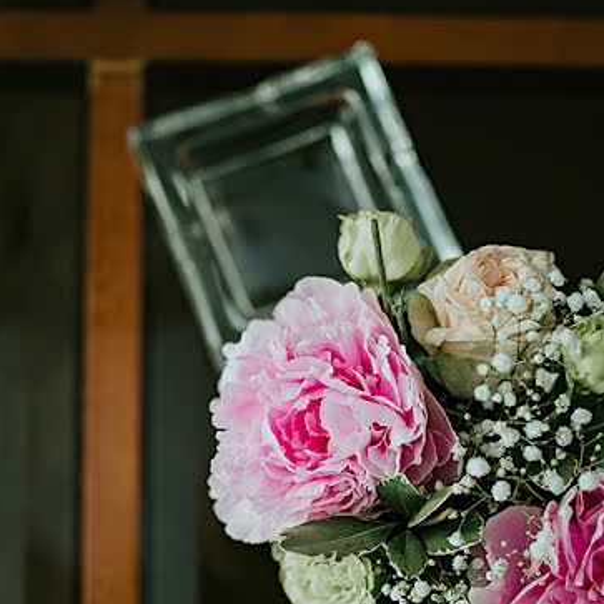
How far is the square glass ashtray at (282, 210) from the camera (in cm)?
68.0
